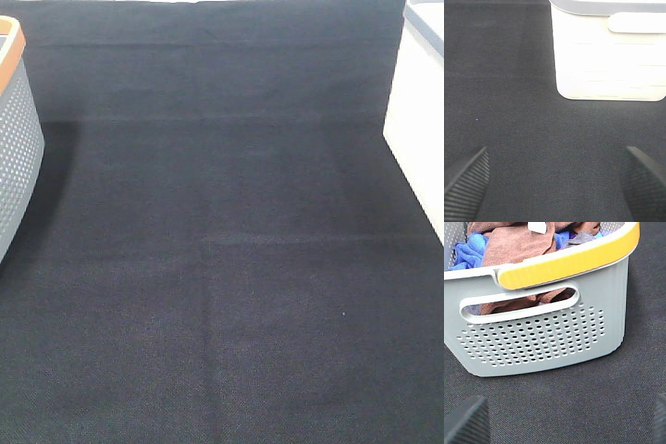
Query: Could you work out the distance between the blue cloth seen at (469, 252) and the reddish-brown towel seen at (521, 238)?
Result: 8.8 cm
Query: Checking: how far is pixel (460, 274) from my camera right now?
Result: 28.5 cm
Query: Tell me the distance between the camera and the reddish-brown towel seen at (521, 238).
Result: 47.0 cm
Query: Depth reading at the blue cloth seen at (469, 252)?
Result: 49.7 cm
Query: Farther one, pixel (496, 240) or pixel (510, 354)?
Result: pixel (496, 240)
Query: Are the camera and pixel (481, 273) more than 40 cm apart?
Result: no
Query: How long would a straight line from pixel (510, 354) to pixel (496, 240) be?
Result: 19.3 cm
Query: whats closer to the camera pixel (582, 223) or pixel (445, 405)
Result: pixel (445, 405)
